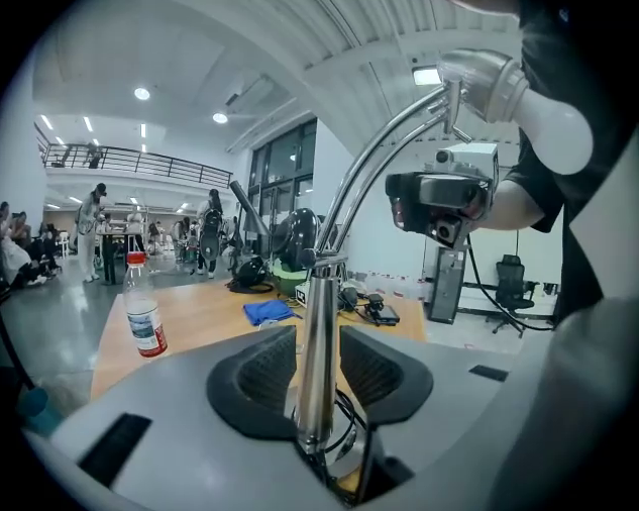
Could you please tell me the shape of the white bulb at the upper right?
Rounded, like a light bulb
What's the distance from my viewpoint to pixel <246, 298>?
597 millimeters.
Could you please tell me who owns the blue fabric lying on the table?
I'm sorry, but I can't tell from the photo who owns it.
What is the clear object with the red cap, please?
It is a plastic bottle.
